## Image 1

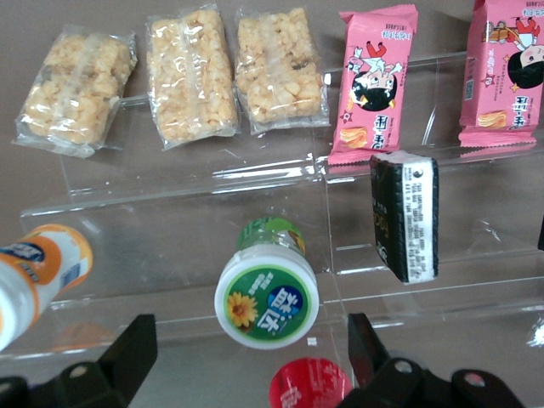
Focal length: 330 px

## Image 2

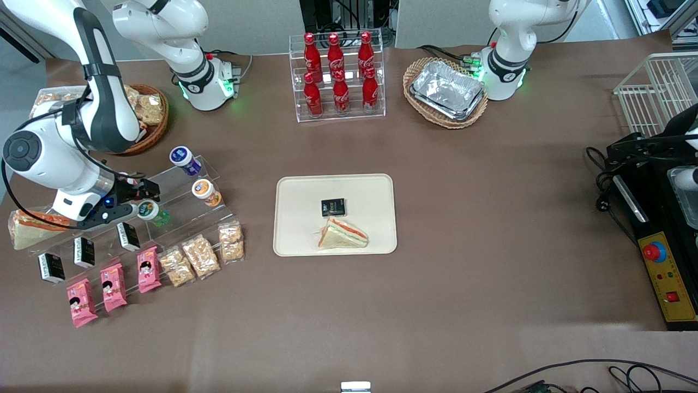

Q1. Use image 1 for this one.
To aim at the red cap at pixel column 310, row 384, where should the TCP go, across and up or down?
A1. That's 29mm to the right and 48mm down.

